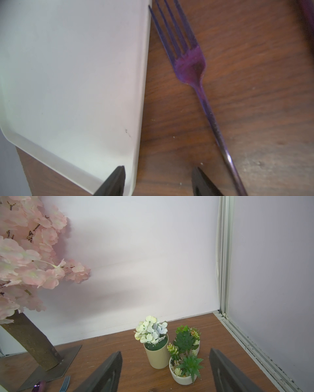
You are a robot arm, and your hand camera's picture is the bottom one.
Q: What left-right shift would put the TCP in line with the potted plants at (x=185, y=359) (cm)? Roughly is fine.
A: Right 6 cm.
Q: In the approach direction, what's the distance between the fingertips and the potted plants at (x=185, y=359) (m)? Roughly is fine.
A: Around 0.13 m.
